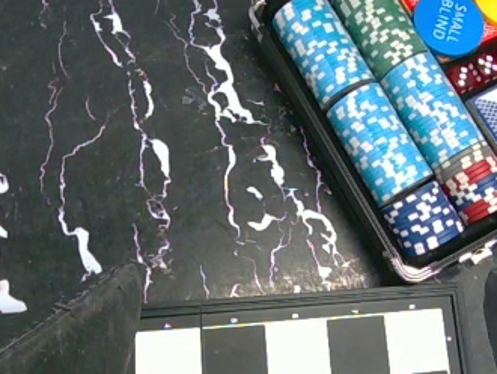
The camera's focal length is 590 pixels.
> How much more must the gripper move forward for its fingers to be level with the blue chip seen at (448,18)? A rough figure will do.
Looks like 27cm.
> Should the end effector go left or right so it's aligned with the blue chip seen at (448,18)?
Looks like right.
